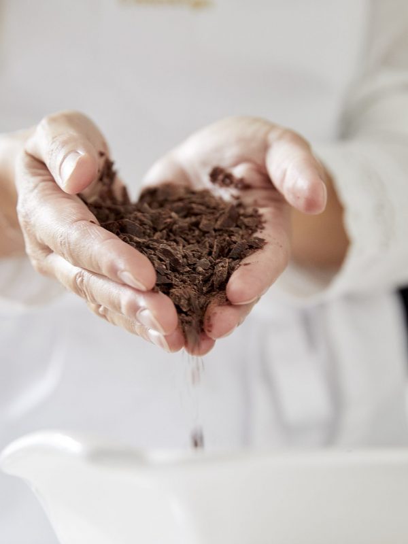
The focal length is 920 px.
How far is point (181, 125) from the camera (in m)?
0.59
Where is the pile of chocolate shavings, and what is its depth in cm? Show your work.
Pixel: (183, 239)
Edge pixels: (100, 178), (231, 273)
Span in the image = √((231 - 100)² + (273 - 178)²) = 162 px
Physical span ≈ 7.5 cm
Depth = focal length · physical span / span in the image = 920 · 7.5 / 162 = 42.6 cm
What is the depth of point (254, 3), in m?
0.58
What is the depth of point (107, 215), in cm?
44.2
